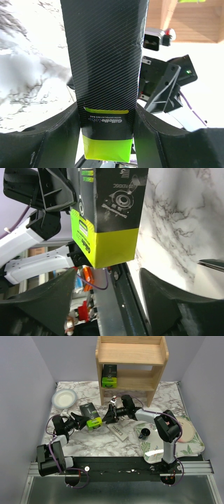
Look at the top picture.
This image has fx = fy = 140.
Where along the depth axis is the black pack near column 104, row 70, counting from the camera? About 0.10 metres
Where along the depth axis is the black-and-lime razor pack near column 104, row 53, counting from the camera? About 0.09 metres
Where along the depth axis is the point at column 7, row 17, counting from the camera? About 0.16 metres
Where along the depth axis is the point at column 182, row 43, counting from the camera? About 0.55 metres
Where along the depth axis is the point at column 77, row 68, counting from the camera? About 0.10 metres
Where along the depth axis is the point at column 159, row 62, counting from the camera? About 0.29 metres
